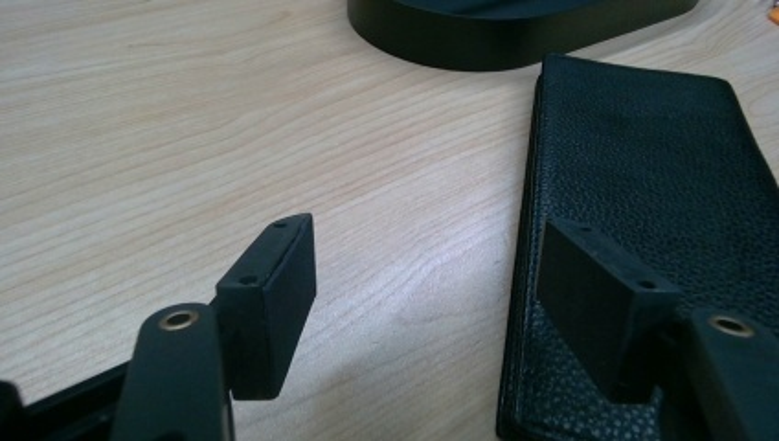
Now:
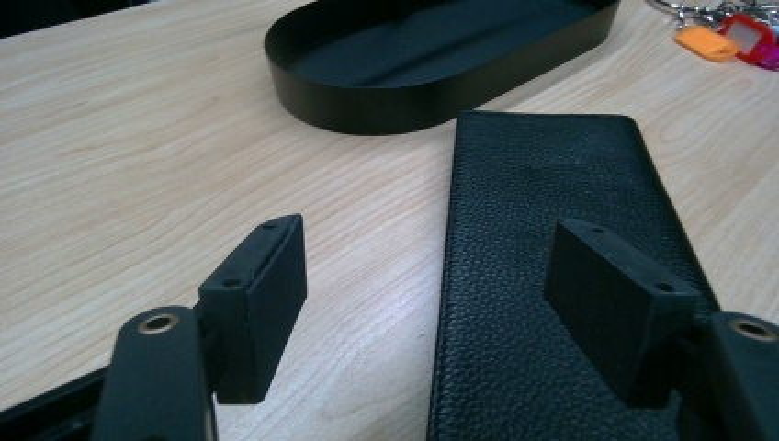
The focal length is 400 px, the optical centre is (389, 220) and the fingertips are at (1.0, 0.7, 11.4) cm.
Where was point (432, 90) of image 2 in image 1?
[514, 30]
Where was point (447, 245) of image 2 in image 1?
[533, 177]
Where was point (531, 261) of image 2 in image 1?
[622, 201]
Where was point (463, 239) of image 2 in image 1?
[552, 172]
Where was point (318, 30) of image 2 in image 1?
out of view
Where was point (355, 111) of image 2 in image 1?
[435, 40]
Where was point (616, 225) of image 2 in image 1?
[711, 179]
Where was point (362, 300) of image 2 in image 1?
[438, 221]
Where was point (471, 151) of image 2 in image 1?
[558, 92]
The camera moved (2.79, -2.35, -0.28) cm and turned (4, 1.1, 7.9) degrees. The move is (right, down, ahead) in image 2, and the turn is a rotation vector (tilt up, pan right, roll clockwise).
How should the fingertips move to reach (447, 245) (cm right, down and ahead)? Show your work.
Same point in image 1: (533, 177)
Lens distortion: small
With the camera's turn undone = (533, 177) rotated by (-4, -1.1, -7.9) degrees = (518, 187)
Shift in x = 518 - 447 = 71 px
Pixels from centre = 518 - 389 = 129 px
Depth = (focal length * move right - pixels from centre * move ahead) / shift = (400 * 2.79 - 129 * (-0.28)) / 71 = (1116 - (-36.12)) / 71 = 1152.12 / 71 = 16.2 cm
Right of the camera = (x - centre x) * depth / focal length = (447 - 389) * 16.2 / 400 = 2.3 cm
Down from the camera = (y - centre y) * depth / focal length = (245 - 220) * 16.2 / 400 = 1.0 cm
Offset = (right, down, depth) - fingertips = (2.3, 1.0, 16.2) - (1.0, 0.7, 11.4) = (1.3, 0.3, 4.8) cm
Is that point where the fingertips would close? no
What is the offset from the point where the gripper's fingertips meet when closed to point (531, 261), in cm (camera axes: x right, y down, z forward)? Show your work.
Same point in image 1: (622, 201)
Lens distortion: small
With the camera's turn undone = (622, 201) rotated by (-4, -1.1, -7.9) degrees = (608, 198)
Shift in x = 608 - 531 = 77 px
Pixels from centre = 608 - 389 = 219 px
Depth = (focal length * move right - pixels from centre * move ahead) / shift = (400 * 2.79 - 219 * (-0.28)) / 77 = (1116 - (-61.32)) / 77 = 1177.32 / 77 = 15.3 cm
Right of the camera = (x - centre x) * depth / focal length = (531 - 389) * 15.3 / 400 = 5.4 cm
Down from the camera = (y - centre y) * depth / focal length = (261 - 220) * 15.3 / 400 = 1.6 cm
Offset = (right, down, depth) - fingertips = (5.4, 1.6, 15.3) - (1.0, 0.7, 11.4) = (4.4, 0.9, 3.9) cm
Is that point where the fingertips would close? no
